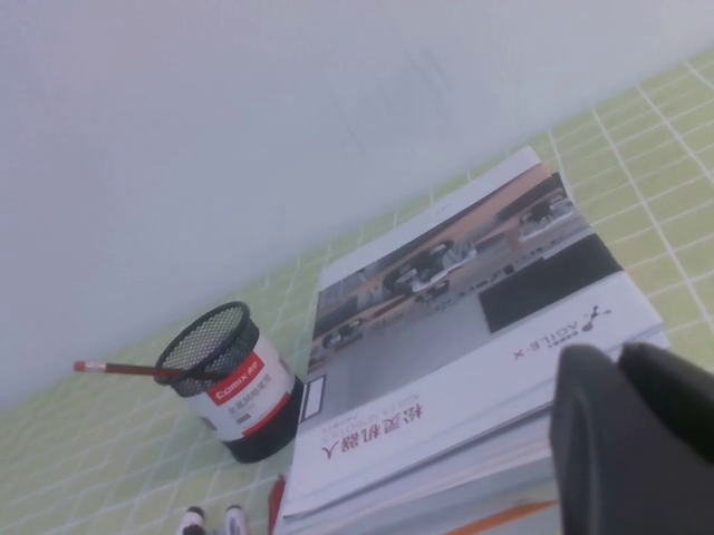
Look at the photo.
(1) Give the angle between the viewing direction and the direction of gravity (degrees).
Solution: 68
